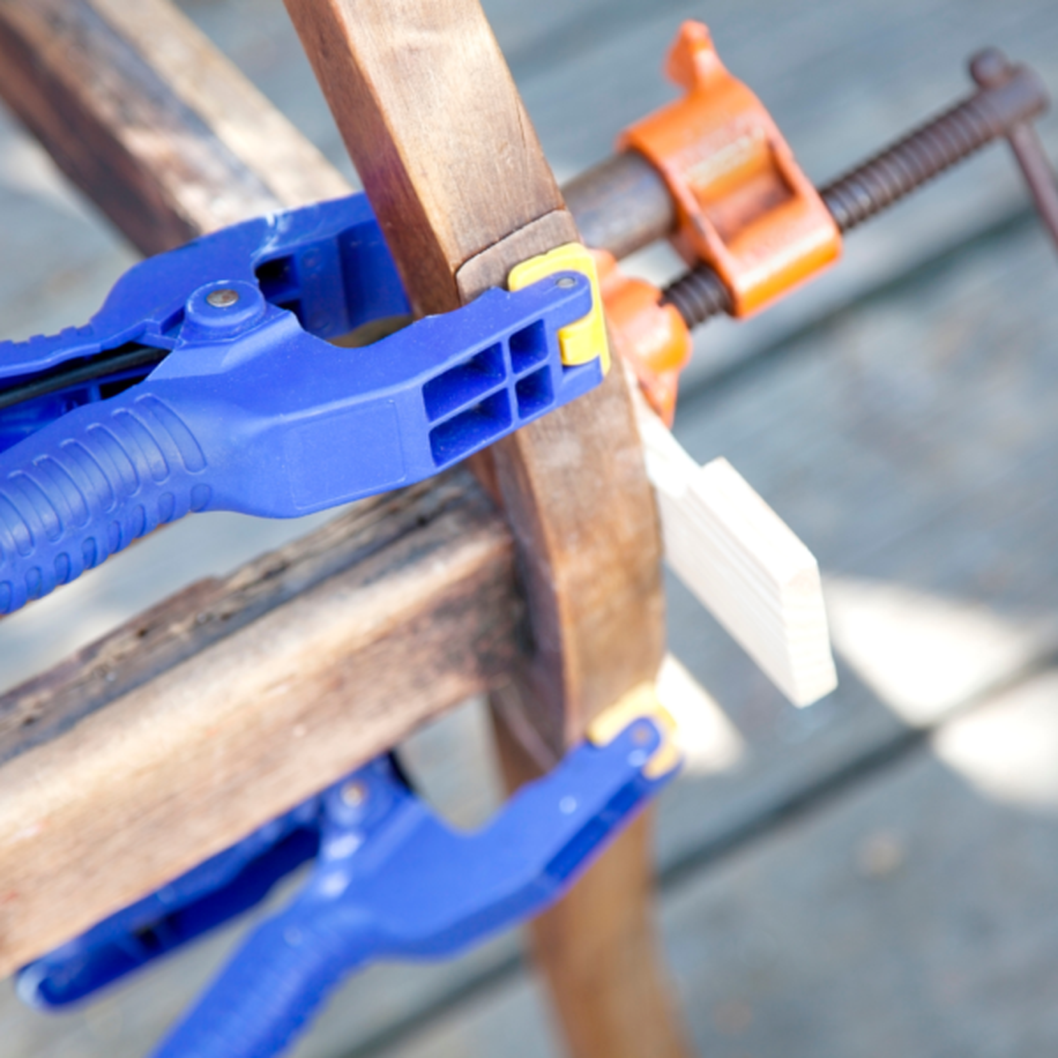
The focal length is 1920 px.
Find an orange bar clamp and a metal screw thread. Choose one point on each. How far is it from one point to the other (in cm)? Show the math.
Orange bar clamp: pixel (716, 212), depth ≈ 57.1 cm
Metal screw thread: pixel (894, 170), depth ≈ 59.3 cm
Offset in the image plane ≈ 6.0 cm
Depth offset = 59.3 - 57.1 = 2.2 cm
Straight-line distance = √(offset in the image plane² + depth offset²) = √(6.0² + 2.2²) = 6.4 cm
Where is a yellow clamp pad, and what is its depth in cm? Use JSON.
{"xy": [589, 325], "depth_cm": 49.0}
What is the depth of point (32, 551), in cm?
45.6
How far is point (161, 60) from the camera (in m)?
0.661
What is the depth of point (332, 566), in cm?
54.3
